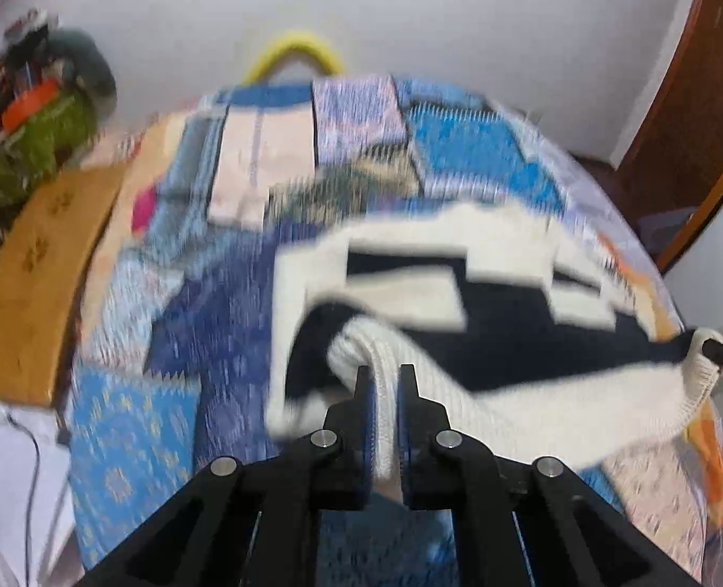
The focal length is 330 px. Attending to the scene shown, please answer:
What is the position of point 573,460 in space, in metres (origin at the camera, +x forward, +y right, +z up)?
(0.160, 0.137, -0.111)

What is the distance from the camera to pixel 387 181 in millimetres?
435

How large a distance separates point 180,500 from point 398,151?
1.651 ft

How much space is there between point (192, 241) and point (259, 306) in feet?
0.63

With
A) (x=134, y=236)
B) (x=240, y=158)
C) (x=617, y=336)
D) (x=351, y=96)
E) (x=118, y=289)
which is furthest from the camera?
(x=351, y=96)

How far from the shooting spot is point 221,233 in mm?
409

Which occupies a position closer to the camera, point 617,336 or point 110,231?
point 617,336

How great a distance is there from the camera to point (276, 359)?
22.3cm

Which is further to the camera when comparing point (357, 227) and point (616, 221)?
point (616, 221)

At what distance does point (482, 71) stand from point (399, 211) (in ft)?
4.58

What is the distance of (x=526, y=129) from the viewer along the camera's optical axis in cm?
62.8

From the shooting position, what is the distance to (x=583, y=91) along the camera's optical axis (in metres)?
1.28

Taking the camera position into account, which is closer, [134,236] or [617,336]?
[617,336]

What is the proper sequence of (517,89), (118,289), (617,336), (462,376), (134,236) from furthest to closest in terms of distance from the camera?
(517,89) > (134,236) > (118,289) > (617,336) > (462,376)

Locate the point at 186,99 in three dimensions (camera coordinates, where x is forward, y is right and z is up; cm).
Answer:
(110.7, -79.8, 85.2)

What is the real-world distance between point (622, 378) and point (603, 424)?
6.0cm

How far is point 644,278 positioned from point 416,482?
652mm

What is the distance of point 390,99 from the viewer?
0.57 m

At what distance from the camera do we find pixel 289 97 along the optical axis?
575 mm

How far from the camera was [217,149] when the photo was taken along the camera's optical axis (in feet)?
1.58

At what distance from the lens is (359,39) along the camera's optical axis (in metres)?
1.06

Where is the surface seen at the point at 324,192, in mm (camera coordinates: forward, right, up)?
(429, -51, 137)

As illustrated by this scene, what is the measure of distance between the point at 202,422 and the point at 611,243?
678 mm
